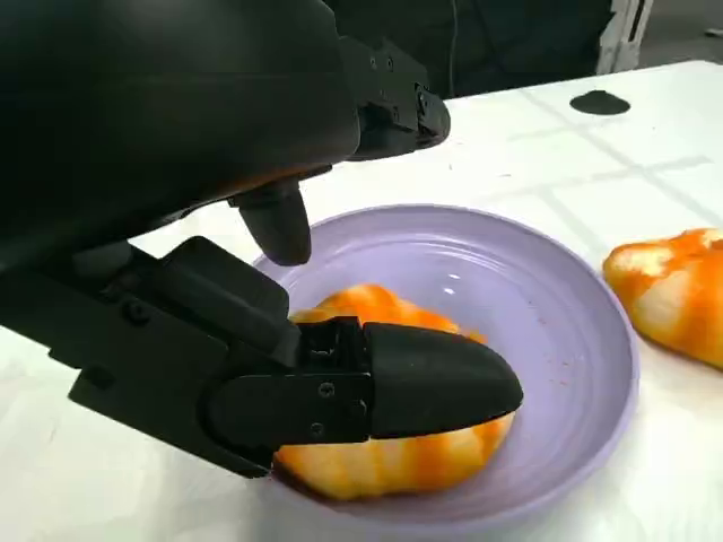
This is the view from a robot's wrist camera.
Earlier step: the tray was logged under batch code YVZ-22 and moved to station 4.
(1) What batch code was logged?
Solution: The batch code logged was YVZ-22.
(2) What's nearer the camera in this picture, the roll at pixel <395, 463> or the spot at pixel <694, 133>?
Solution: The roll at pixel <395, 463>
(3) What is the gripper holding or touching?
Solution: An orange and cream bread roll
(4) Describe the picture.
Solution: A black robotic hand reaches over an orange and cream bread roll on a lilac plate, with another similar roll to the right on a white surface.
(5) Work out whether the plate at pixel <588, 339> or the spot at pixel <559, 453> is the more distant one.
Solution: The plate at pixel <588, 339>
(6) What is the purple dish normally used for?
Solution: Serving or holding food
